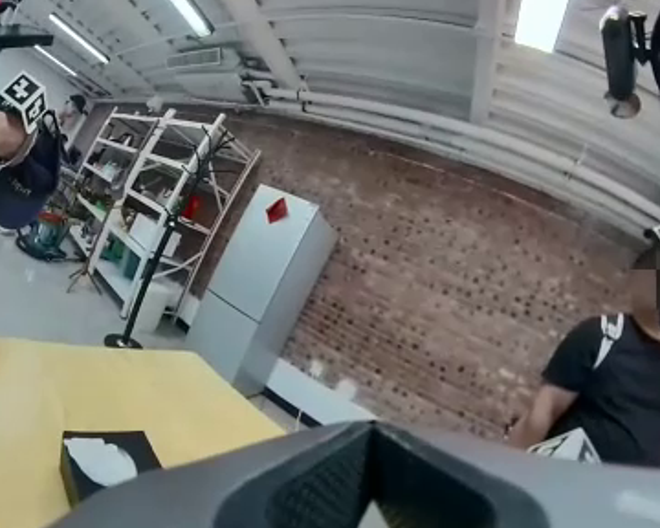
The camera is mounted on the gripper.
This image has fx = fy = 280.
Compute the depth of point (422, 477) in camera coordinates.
2.8 inches
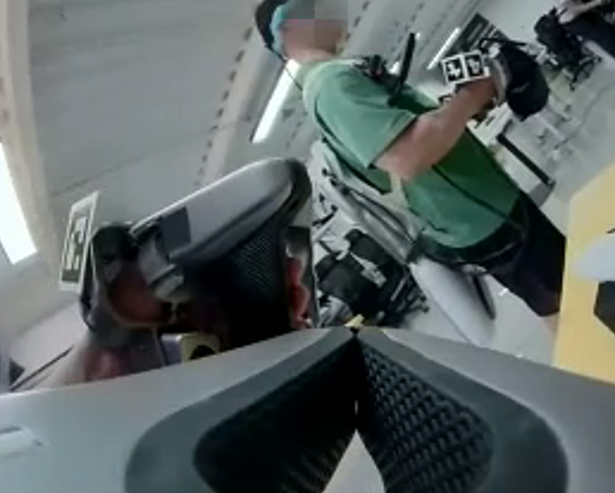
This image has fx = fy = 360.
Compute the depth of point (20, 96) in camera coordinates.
59.6 inches
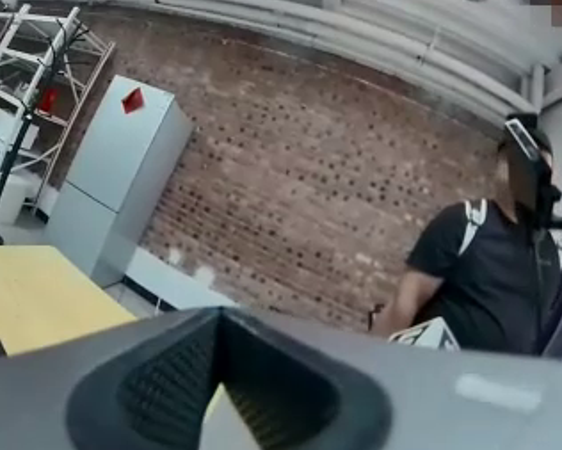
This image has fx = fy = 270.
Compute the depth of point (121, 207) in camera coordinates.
58.6 inches
